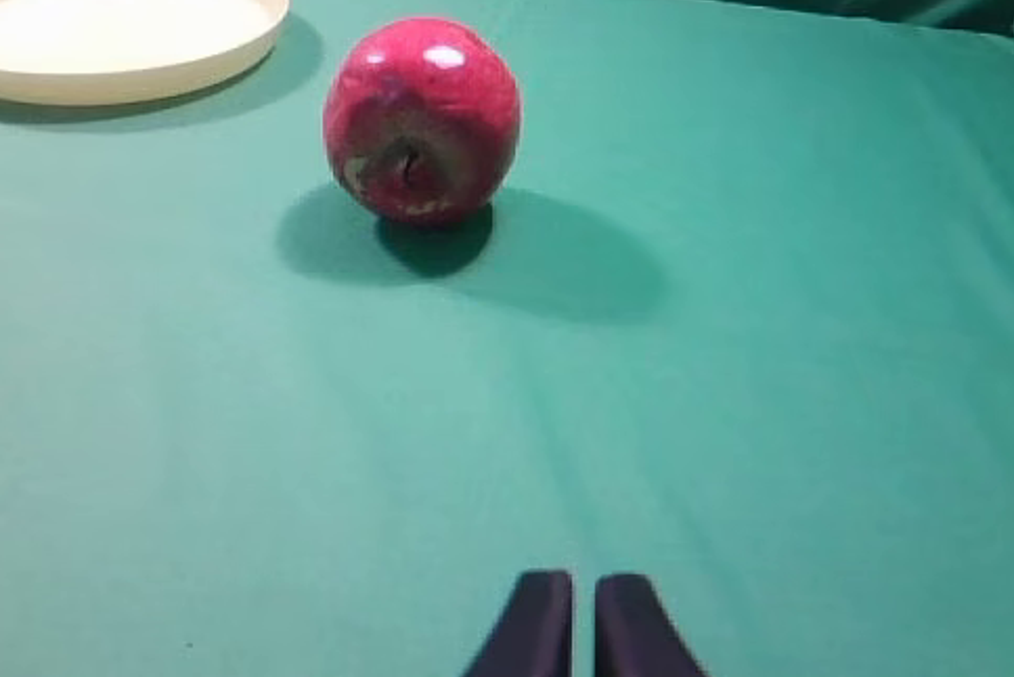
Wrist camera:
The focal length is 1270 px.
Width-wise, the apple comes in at 7.0 cm.
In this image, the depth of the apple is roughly 43.9 cm.
